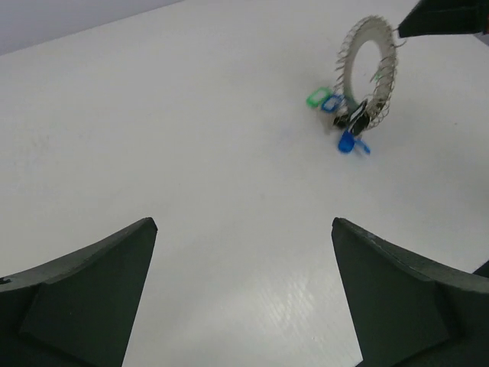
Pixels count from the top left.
How distant is the green key at 318,97 from the gripper fingertips?
41.6 cm
